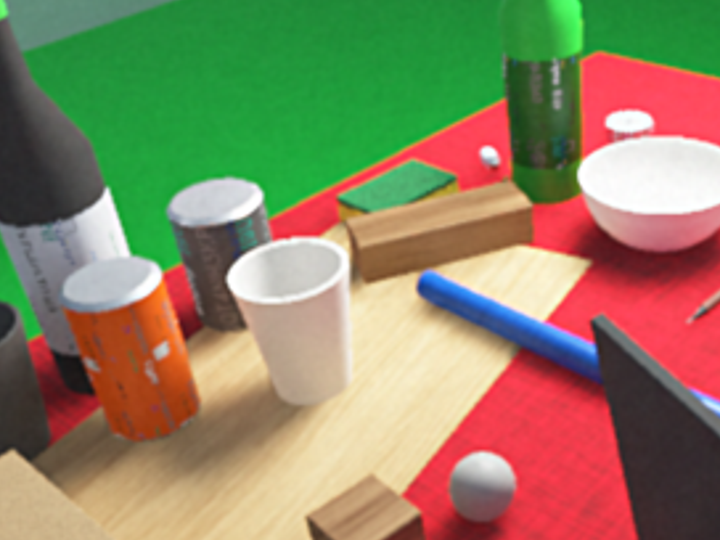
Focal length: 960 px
Can you measure the bottle at (541, 59) to the can at (218, 244)?
Answer: 33.4 cm.
need distance the surface at (665, 242) to the surface at (639, 469)
Answer: 37.0 cm.
Along the viewing direction, how far away is the can at (218, 244)?
Answer: 79.1 cm.
From the camera, how far is the bottle at (541, 59)?
Answer: 87.1 cm.
Camera-wise, the surface at (210, 321) or the surface at (657, 485), which is closer?
Answer: The surface at (657, 485).
Of the surface at (639, 469) and the surface at (665, 242), which is a longer way from the camera?
Answer: The surface at (665, 242).
quick q: the surface at (387, 191) under 60 cm from the cam? Answer yes or no.
Answer: No.
Next, the distance between the surface at (657, 485) and the surface at (546, 101).
Answer: 50.4 cm.
